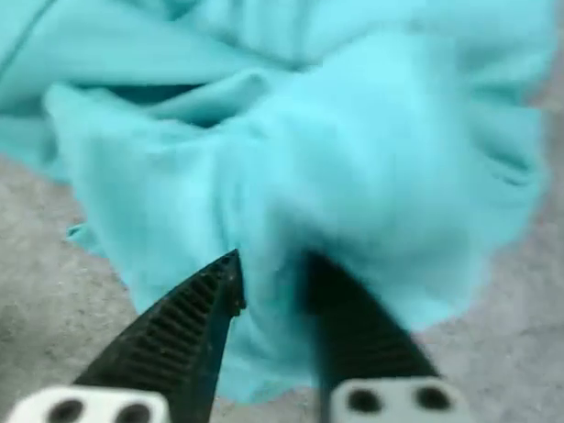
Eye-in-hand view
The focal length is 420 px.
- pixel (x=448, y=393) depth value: 7.7 centimeters
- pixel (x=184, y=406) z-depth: 8.0 centimeters
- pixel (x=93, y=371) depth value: 8.4 centimeters
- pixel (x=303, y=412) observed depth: 22.4 centimeters
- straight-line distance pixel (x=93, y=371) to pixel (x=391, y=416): 5.8 centimeters
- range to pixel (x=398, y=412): 7.4 centimeters
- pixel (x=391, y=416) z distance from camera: 7.3 centimeters
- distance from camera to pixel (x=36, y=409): 7.1 centimeters
